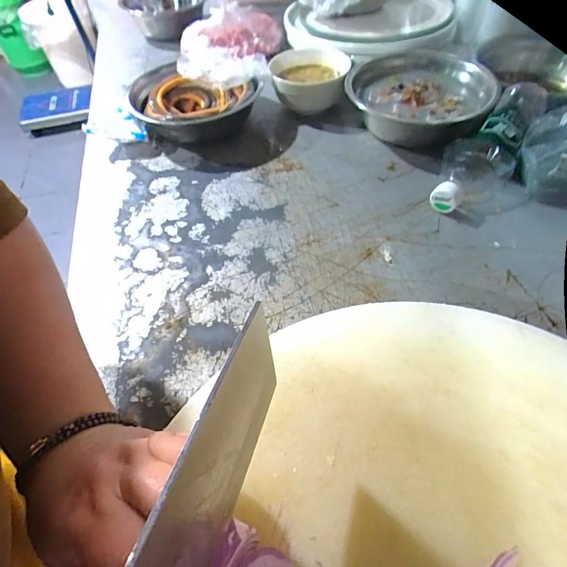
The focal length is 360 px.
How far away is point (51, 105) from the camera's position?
6.448 feet

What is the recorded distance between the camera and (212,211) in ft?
1.530

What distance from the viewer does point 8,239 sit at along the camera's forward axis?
0.769 feet

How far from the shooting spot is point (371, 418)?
260 millimetres

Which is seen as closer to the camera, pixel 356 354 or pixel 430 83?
pixel 356 354

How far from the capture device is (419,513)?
0.226 meters

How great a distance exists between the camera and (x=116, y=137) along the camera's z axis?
545 mm

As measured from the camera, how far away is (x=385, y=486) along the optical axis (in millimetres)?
235

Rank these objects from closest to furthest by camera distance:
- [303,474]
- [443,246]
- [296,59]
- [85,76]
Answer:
1. [303,474]
2. [443,246]
3. [296,59]
4. [85,76]

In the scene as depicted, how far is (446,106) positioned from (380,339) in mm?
393

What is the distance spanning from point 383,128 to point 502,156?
0.163 meters

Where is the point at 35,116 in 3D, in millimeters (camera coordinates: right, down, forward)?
(-1361, -914, 1994)

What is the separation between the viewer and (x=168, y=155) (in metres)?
0.538

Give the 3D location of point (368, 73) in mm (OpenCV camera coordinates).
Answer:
(134, -331, 572)

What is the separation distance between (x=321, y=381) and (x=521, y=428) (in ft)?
0.461

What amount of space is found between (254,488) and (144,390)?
145mm

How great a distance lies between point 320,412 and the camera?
10.41 inches

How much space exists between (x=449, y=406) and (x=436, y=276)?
0.545ft

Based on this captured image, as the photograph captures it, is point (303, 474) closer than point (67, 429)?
No

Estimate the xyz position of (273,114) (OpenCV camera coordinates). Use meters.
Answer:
(-0.015, -0.273, 0.589)

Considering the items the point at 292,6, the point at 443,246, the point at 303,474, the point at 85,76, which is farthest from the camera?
the point at 85,76

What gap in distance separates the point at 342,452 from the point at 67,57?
105.74 inches
